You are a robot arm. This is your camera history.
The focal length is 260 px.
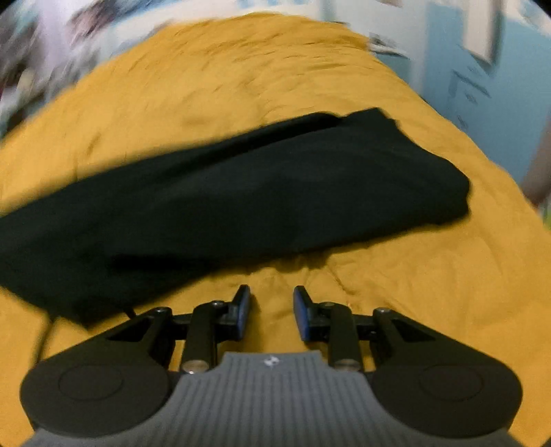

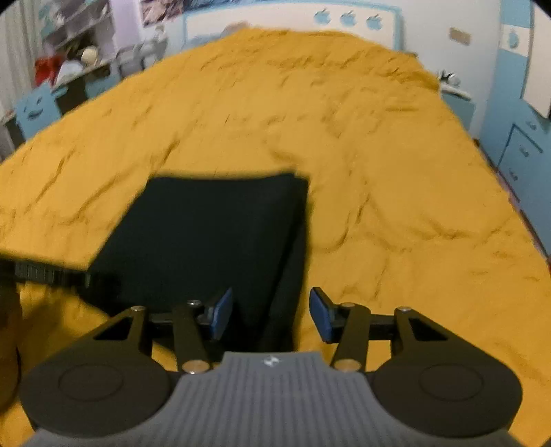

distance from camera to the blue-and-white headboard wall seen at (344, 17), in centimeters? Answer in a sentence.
The camera is separated from the blue-and-white headboard wall seen at (344, 17) by 114.0 cm.

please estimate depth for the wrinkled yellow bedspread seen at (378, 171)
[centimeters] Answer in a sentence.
As far as I can tell, the wrinkled yellow bedspread seen at (378, 171) is 32.6 cm from the camera.

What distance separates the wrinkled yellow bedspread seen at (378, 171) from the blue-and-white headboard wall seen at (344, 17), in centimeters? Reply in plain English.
Straight-line distance, the wrinkled yellow bedspread seen at (378, 171) to the blue-and-white headboard wall seen at (344, 17): 152.3 cm.

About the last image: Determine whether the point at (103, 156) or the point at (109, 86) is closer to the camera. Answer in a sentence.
Weighing the point at (103, 156) against the point at (109, 86) for camera distance, the nearer is the point at (103, 156).

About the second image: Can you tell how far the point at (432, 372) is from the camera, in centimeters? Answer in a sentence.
The distance from the camera to the point at (432, 372) is 4.9 cm.

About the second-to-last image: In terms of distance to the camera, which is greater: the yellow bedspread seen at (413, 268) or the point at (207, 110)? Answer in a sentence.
Measured from the camera, the farther of the yellow bedspread seen at (413, 268) and the point at (207, 110) is the point at (207, 110).

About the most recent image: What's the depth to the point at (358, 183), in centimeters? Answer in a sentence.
The range from the camera to the point at (358, 183) is 30.2 cm.

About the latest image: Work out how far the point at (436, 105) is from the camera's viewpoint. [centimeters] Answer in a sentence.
From the lens, the point at (436, 105) is about 60.9 cm away.

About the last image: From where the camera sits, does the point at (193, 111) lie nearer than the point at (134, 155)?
no

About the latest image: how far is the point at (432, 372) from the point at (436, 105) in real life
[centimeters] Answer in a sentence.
The vector from the point at (436, 105) to the point at (432, 372) has a length of 84.3 cm.

